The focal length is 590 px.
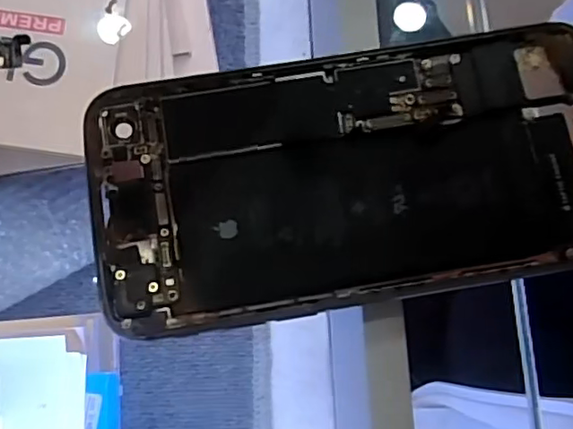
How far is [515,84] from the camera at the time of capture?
0.538ft

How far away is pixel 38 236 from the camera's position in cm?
41.7

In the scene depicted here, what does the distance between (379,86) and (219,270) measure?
2.60 inches

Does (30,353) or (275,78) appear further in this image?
(30,353)

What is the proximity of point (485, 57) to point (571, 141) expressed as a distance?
0.106ft

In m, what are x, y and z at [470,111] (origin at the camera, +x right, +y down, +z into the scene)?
(0.049, -0.028, 0.162)

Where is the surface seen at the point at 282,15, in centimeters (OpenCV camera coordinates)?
(-0.3, -16.0, 48.6)

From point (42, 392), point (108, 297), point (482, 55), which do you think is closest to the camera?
point (108, 297)

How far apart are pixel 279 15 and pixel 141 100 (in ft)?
1.15

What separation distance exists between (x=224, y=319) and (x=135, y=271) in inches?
0.99

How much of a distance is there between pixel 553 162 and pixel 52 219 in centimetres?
35.8

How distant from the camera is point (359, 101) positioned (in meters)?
0.16

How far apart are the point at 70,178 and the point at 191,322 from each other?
0.33 m

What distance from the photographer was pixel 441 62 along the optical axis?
16.8 centimetres

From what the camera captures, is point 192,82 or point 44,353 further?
point 44,353

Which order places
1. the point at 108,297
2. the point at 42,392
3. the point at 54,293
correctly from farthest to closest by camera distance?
the point at 54,293, the point at 42,392, the point at 108,297

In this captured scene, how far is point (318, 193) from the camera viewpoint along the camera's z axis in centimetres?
15.3

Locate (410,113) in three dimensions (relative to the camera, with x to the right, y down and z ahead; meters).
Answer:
(0.033, -0.027, 0.162)

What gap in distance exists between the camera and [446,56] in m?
0.17

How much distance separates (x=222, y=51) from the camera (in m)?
0.47

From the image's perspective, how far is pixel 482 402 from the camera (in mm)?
246

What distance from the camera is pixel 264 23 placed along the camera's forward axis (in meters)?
0.48
